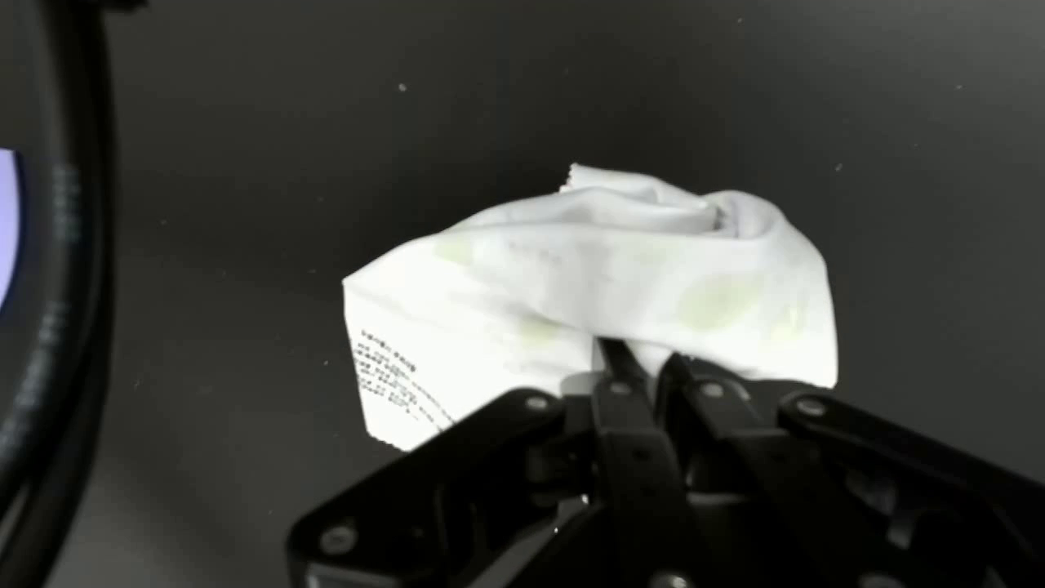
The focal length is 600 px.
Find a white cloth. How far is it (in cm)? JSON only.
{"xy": [629, 260], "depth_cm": 15.6}
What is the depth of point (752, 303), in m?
0.16
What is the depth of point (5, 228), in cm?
24.5
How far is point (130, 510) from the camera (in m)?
0.30
